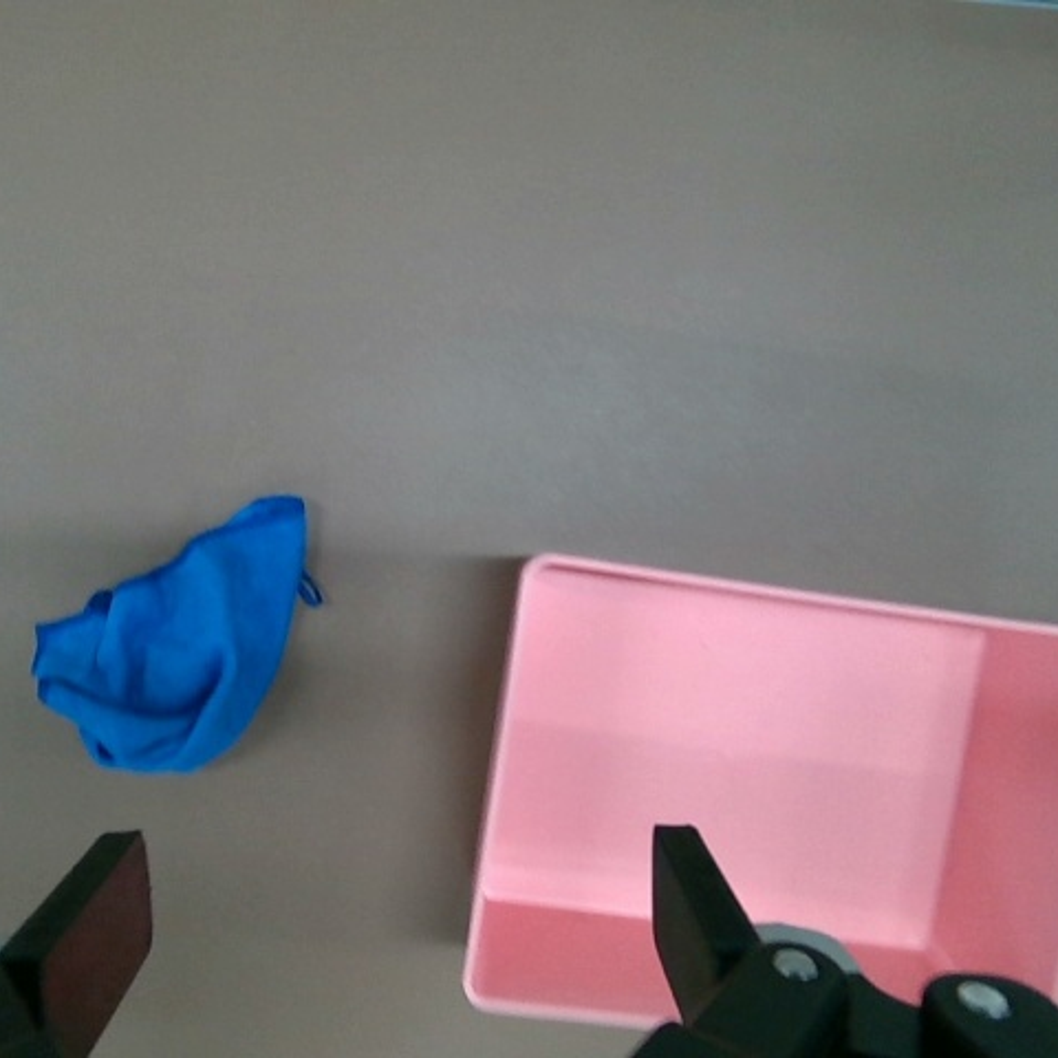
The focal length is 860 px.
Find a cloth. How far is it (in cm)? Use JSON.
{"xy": [159, 671], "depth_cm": 50.3}
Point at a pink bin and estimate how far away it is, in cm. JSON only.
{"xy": [889, 770], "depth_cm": 54.6}
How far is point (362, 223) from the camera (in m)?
0.52
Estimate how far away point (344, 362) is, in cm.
52.3
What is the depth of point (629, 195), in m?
0.52
